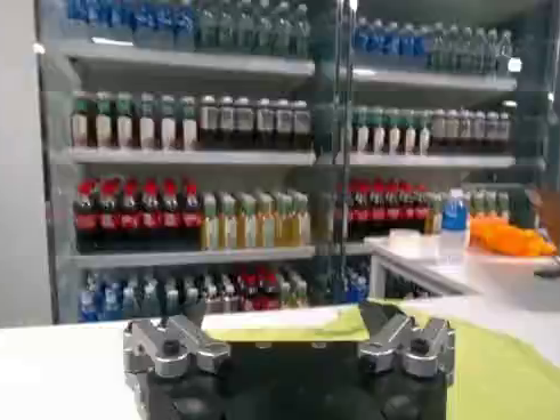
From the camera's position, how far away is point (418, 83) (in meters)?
1.631

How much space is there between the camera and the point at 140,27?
1.288 meters

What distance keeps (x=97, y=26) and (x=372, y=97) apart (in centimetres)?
115.9

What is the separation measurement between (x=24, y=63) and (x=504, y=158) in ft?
7.279

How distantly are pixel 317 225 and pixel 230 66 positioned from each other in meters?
0.677

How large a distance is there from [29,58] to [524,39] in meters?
2.239

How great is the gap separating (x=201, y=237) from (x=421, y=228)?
37.49 inches

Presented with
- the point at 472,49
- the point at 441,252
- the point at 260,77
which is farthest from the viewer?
the point at 472,49

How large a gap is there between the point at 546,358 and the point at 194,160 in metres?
1.113

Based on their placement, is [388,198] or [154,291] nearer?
[154,291]

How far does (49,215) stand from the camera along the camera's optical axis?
3.690 ft

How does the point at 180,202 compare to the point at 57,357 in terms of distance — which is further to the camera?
the point at 180,202

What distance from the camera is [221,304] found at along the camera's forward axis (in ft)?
4.575

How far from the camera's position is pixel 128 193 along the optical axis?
131.2 cm

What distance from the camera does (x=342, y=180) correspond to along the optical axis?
137.5 cm

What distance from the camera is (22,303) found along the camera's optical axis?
174.2cm

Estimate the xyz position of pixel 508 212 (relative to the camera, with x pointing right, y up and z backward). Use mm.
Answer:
(1050, -13, -1779)

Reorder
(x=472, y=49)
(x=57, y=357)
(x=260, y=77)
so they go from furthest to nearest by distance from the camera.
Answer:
(x=472, y=49) > (x=260, y=77) > (x=57, y=357)

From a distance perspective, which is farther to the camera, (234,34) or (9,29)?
(9,29)

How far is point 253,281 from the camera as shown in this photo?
1.449 m

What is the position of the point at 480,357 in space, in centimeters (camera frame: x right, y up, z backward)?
(29.0, -21.4, -55.4)

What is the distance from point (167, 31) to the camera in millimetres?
1315

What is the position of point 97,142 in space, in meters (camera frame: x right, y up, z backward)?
(-0.633, 0.235, -1.275)
